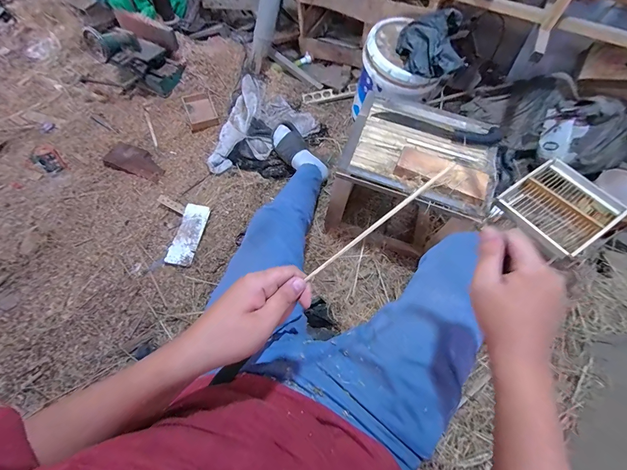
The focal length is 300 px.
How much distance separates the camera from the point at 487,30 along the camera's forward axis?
4.748 feet

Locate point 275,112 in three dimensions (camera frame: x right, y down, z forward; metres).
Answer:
(-0.163, -0.526, 1.306)

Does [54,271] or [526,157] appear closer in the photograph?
[54,271]

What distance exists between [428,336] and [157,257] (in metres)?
0.881

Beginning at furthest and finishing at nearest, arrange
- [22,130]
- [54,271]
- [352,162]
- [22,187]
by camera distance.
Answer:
[22,130] → [22,187] → [54,271] → [352,162]

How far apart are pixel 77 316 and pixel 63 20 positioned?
5.287ft

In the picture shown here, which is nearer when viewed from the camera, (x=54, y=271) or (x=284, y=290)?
(x=284, y=290)

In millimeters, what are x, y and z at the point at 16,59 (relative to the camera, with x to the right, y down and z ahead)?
(-1408, -833, 1439)

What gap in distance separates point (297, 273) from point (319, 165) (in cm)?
88.1

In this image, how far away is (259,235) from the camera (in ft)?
2.342

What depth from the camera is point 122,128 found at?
1245 millimetres

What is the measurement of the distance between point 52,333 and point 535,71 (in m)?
2.180

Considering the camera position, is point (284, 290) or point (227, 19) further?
point (227, 19)

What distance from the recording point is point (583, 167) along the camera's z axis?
1173 mm

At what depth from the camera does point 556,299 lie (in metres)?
0.297

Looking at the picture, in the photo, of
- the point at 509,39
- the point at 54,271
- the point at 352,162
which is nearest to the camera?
the point at 352,162

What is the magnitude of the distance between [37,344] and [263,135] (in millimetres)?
988

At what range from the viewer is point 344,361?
0.456 meters

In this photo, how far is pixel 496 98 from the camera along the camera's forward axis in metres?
1.348

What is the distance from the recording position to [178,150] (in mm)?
1238

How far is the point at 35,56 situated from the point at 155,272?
4.369 ft

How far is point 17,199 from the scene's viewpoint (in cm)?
105.4

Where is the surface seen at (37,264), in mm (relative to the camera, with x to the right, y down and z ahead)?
(-857, 92, 942)
